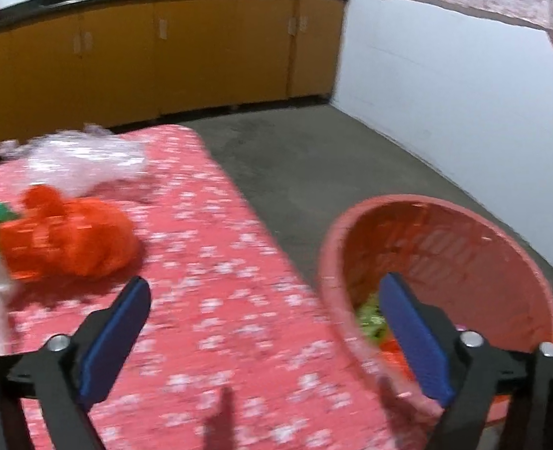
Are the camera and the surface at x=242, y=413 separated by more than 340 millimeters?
no

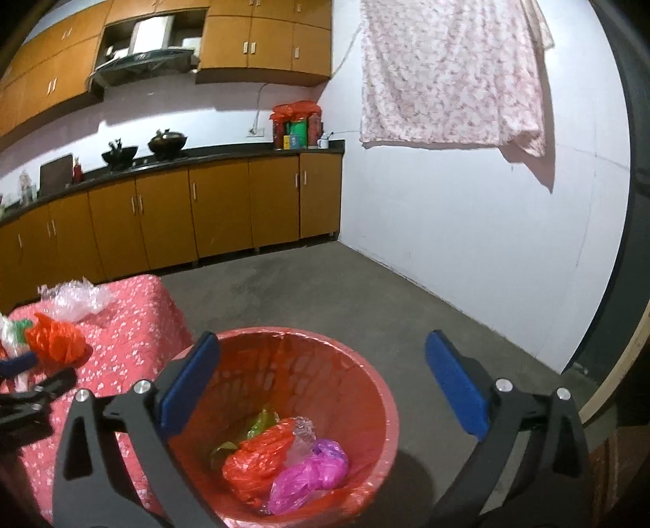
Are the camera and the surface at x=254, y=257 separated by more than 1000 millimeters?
yes

